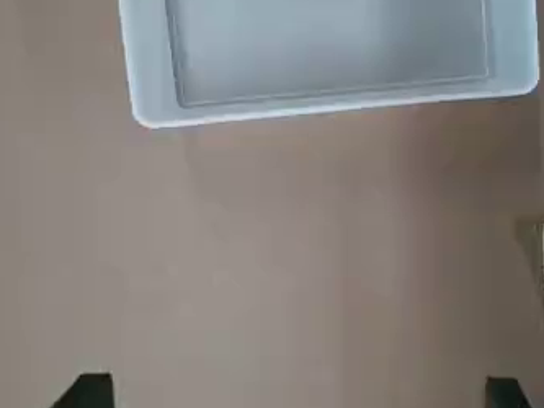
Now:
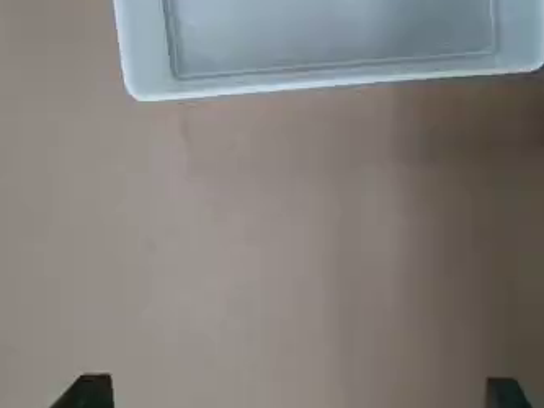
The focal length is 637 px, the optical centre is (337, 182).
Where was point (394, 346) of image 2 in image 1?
[396, 367]
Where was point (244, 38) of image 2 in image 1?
[247, 66]
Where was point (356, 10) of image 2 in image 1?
[355, 39]
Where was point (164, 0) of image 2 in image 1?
[170, 31]
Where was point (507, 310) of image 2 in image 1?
[506, 330]
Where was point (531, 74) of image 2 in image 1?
[524, 97]
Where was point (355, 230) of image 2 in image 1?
[356, 252]
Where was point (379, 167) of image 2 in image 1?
[379, 190]
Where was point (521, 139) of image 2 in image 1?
[517, 161]
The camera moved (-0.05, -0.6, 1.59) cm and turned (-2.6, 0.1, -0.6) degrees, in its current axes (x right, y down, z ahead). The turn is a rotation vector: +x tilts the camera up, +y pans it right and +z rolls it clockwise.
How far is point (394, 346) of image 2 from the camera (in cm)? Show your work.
Same point in image 1: (396, 367)
Lens distortion: small
Without the rotation = (396, 367) rotated by (2.6, -0.1, 0.6) degrees = (392, 337)
Parallax in y = 337 - 346 = -9 px, too small to triangulate
Depth ≈ 62.6 cm
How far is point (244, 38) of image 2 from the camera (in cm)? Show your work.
Same point in image 1: (247, 66)
Lens distortion: small
Without the rotation = (247, 66) rotated by (2.6, -0.1, 0.6) degrees = (246, 35)
Parallax in y = 35 - 38 = -3 px, too small to triangulate
Depth ≈ 57.6 cm
